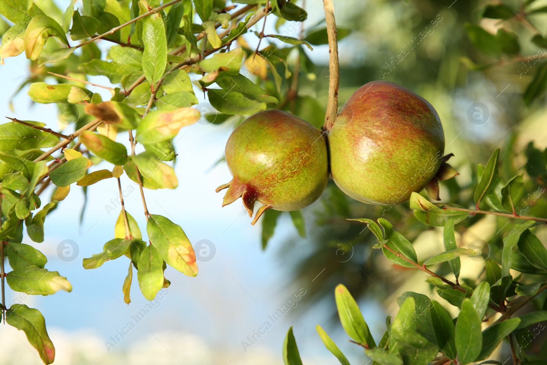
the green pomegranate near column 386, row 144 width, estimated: 82 mm
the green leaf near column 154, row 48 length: 44 mm
